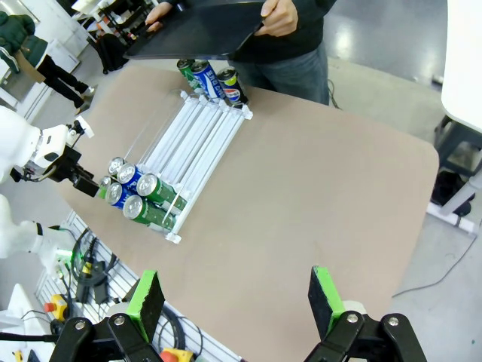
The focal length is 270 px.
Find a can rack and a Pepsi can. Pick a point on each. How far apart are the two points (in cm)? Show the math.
Can rack: pixel (184, 151), depth ≈ 72.0 cm
Pepsi can: pixel (228, 77), depth ≈ 62.6 cm
Difference across the image ≈ 20.7 cm
Depth difference = 72.0 - 62.6 = 9.4 cm
Distance = √(difference across the image² + depth difference²) = √(20.7² + 9.4²) = 22.7 cm
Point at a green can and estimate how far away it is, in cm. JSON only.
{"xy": [138, 210], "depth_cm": 52.6}
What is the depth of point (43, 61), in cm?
202.8
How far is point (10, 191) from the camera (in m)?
2.820
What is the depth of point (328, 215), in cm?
54.0
